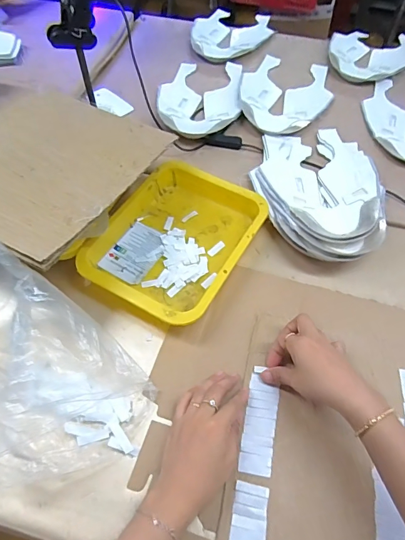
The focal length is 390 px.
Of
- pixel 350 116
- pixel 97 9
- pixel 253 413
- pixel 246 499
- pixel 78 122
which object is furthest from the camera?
pixel 97 9

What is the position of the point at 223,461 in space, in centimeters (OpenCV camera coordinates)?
(2.2, 19.7, 40.0)

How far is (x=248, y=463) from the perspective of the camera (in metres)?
0.430

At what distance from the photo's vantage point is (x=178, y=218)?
2.045ft

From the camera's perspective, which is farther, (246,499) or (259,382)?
(259,382)

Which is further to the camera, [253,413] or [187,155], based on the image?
[187,155]

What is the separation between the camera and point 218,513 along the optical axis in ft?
1.341

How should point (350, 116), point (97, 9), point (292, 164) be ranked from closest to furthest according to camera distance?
point (292, 164)
point (350, 116)
point (97, 9)

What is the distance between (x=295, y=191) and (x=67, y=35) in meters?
0.413

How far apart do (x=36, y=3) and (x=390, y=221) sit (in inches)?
36.15

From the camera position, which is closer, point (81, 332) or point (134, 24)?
point (81, 332)

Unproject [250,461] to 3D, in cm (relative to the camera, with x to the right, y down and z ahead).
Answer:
(5.3, 21.3, 43.2)

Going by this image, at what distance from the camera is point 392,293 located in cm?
56.2

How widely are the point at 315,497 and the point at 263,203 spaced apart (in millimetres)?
391

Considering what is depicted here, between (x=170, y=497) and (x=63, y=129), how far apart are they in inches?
20.55

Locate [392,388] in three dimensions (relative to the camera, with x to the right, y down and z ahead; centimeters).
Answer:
(23.3, 14.6, 48.0)

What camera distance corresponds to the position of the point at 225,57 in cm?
85.6

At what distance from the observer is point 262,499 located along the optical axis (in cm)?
41.2

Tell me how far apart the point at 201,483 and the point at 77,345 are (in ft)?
0.651

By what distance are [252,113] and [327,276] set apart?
0.360m

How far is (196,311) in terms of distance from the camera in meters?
0.494

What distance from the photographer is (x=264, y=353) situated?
503mm

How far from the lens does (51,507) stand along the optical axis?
413 mm
